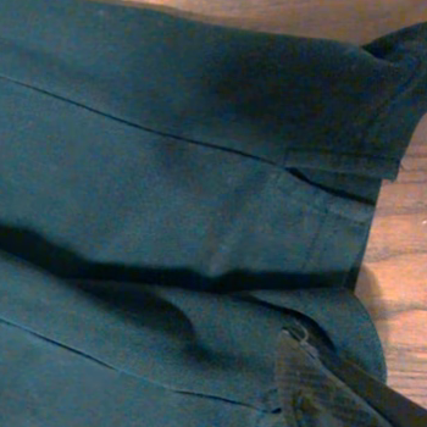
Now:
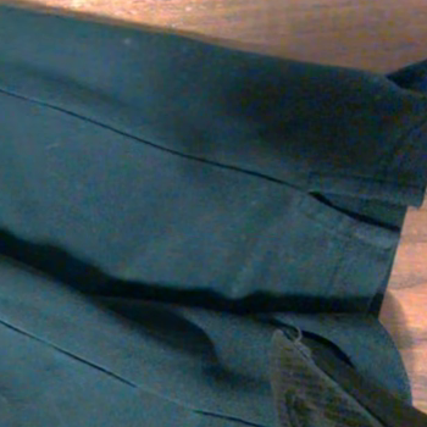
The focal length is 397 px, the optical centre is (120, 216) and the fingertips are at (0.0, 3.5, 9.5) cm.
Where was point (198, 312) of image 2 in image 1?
[175, 292]
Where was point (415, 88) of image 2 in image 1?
[390, 58]
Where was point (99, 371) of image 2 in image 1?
[78, 355]
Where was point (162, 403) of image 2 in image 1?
[142, 384]
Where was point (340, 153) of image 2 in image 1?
[317, 127]
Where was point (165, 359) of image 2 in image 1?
[144, 340]
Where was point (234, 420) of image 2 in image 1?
[214, 398]
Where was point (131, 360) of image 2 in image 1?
[110, 343]
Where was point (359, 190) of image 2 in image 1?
[335, 165]
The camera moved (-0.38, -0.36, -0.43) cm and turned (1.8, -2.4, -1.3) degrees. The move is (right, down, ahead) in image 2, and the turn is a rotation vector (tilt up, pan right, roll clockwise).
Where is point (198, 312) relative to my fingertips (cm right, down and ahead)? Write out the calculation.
In image 1: (175, 292)
Lens distortion: small
Corrected for the turn = (175, 292) rotated by (-1.8, 2.4, 1.3) degrees = (191, 307)
Parallax in x = 191 − 198 = -7 px, too small to triangulate
Depth ≈ 18.5 cm
Right of the camera = (x − centre x) × depth / focal length = (198 − 120) × 18.5 / 397 = 3.6 cm
Down from the camera = (y − centre y) × depth / focal length = (312 − 216) × 18.5 / 397 = 4.5 cm
Offset = (right, down, depth) − fingertips = (3.6, 4.5, 18.5) − (0.0, 3.5, 9.5) = (3.6, 1.0, 9.0) cm
Between the fingers? no
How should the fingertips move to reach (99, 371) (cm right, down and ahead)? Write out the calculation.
In image 1: (78, 355)
Lens distortion: small
Corrected for the turn = (78, 355) rotated by (-1.8, 2.4, 1.3) degrees = (91, 368)
Parallax in x = 91 − 99 = -8 px, too small to triangulate
Depth ≈ 19.5 cm
Right of the camera = (x − centre x) × depth / focal length = (99 − 120) × 19.5 / 397 = -1.0 cm
Down from the camera = (y − centre y) × depth / focal length = (371 − 216) × 19.5 / 397 = 7.6 cm
Offset = (right, down, depth) − fingertips = (-1.0, 7.6, 19.5) − (0.0, 3.5, 9.5) = (-1.0, 4.1, 10.0) cm
Between the fingers? no
